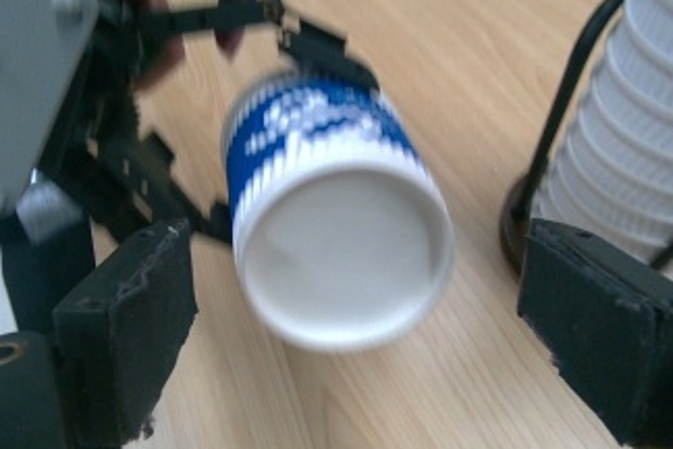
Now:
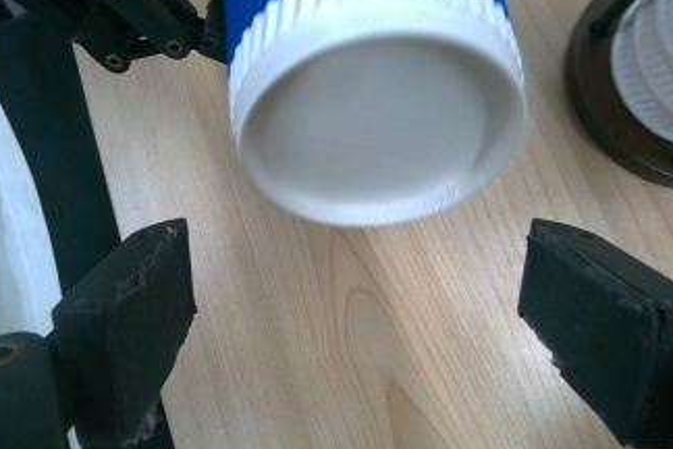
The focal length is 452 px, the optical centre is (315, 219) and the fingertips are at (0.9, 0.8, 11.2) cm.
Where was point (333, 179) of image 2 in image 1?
[316, 302]
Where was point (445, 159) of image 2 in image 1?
[403, 285]
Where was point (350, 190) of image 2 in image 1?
[330, 312]
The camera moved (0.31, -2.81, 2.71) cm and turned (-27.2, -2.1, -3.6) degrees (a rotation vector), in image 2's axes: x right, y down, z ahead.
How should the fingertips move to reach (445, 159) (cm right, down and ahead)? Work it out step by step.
Same point in image 1: (403, 285)
Lens distortion: small
Without the rotation = (403, 285) rotated by (27.2, 2.1, 3.6) degrees = (427, 71)
Shift in y = 71 − 159 = -88 px
Pixels from centre = 71 − 219 = -148 px
Depth = (focal length × move down − pixels from centre × move ahead) ÷ shift = (452 × (-2.81) − (-148) × 2.71) ÷ (-88) = (-1270.12 − (-401.08)) ÷ (-88) = -869.04 ÷ (-88) = 9.9 cm
Right of the camera = (x − centre x) × depth ÷ focal length = (445 − 315) × 9.9 ÷ 452 = 2.8 cm
Down from the camera = (y − centre y) × depth ÷ focal length = (159 − 219) × 9.9 ÷ 452 = -1.3 cm
From the fingertips = (right, down, depth) − fingertips = (2.8, -1.3, 9.9) − (0.9, 0.8, 11.2) = (1.9, -2.1, -1.3) cm
Would the fingertips close on that exact spot? no
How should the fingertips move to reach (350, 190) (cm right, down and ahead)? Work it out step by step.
Same point in image 1: (330, 312)
Lens distortion: small
Without the rotation = (330, 312) rotated by (27.2, 2.1, 3.6) degrees = (348, 94)
Shift in y = 94 − 190 = -96 px
Pixels from centre = 94 − 219 = -125 px
Depth = (focal length × move down − pixels from centre × move ahead) ÷ shift = (452 × (-2.81) − (-125) × 2.71) ÷ (-96) = (-1270.12 − (-338.75)) ÷ (-96) = -931.37 ÷ (-96) = 9.7 cm
Right of the camera = (x − centre x) × depth ÷ focal length = (350 − 315) × 9.7 ÷ 452 = 0.8 cm
Down from the camera = (y − centre y) × depth ÷ focal length = (190 − 219) × 9.7 ÷ 452 = -0.6 cm
From the fingertips = (right, down, depth) − fingertips = (0.8, -0.6, 9.7) − (0.9, 0.8, 11.2) = (-0.1, -1.4, -1.5) cm
Would the fingertips close on that exact spot? no
